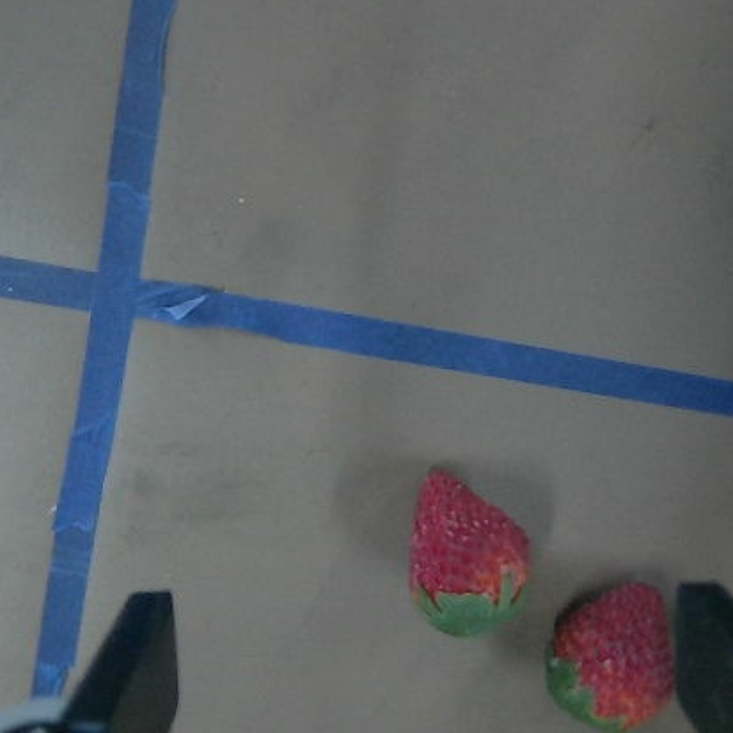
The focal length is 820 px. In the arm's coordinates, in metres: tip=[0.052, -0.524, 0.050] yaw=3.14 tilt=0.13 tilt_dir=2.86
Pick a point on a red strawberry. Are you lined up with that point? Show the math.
Red strawberry: pixel (467, 547)
Going straight down, the gripper lands at: (377, 499)
Gap right in the image ~ 0.018 m
Gap up in the image ~ -0.004 m
Image right, in the arm's axes = (cos(yaw), sin(yaw)) = (cos(3.14), sin(3.14)) = (-1.000, 0.002)
Image up, in the arm's axes = (-sin(yaw), cos(yaw)) = (-0.002, -1.000)
Move = gap right * image right + gap up * image up = 0.018 * (-1.000, 0.002) + (-0.004) * (-0.002, -1.000) = (-0.018, 0.004) m
Target = tip + move = (0.052, -0.524) + (-0.018, 0.004) = (0.034, -0.520) m
Length of the move = sqrt((-0.018)**2 + 0.004**2) = 0.018 m
Lined up (within 0.02 m)? 0.018 < 0.02, so yes
